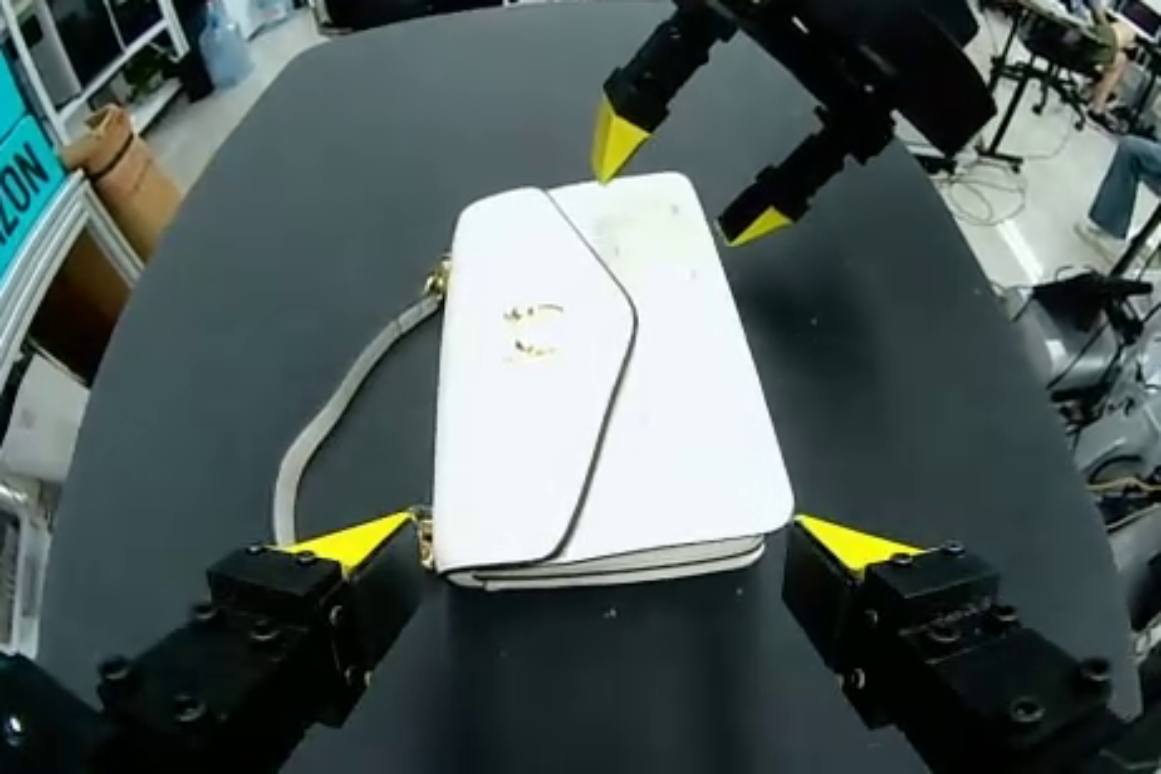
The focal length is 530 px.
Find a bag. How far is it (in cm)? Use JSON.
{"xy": [591, 375], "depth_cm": 21.6}
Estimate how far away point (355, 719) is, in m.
0.174
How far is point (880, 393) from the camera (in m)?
0.266
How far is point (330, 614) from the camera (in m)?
0.067
